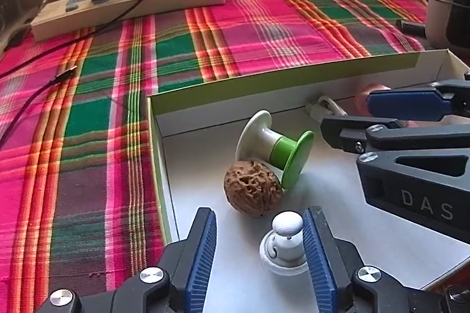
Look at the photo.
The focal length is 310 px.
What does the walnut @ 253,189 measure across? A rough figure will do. Just about 3 cm.
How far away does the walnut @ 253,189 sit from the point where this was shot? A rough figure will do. I'd estimate 14 cm.
